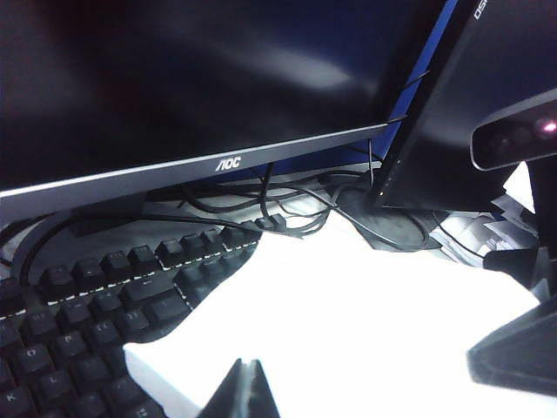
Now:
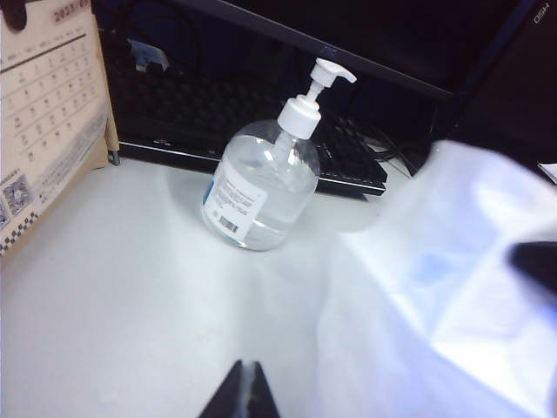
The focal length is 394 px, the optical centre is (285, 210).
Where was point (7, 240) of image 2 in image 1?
out of view
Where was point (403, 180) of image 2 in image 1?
[354, 248]
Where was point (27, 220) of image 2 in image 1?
out of view
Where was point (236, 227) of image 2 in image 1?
out of view
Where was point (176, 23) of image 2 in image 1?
out of view
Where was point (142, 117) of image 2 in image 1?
out of view
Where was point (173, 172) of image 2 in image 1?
out of view
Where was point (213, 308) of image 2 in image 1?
out of view
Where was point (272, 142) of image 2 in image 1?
out of view
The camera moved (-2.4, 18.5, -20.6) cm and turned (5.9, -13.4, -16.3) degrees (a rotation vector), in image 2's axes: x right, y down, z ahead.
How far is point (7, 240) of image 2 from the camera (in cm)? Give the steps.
Match in image 1: out of view, so can't triangulate
Depth ≈ 22.0 cm
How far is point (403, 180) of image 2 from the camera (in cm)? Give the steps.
Match in image 1: (354, 248)
Lens distortion: small
Without the rotation = (354, 248) rotated by (-5.9, 13.4, 16.3) degrees = (435, 327)
Shift in y = 327 - 180 = 147 px
Pixels from centre = 327 - 210 = 117 px
Depth = (focal length × move down - pixels from centre × move ahead) / shift = (394 × 18.5 - 117 × (-20.6)) / 147 = (7289 - (-2410.2)) / 147 = 9699.2 / 147 = 66.0 cm
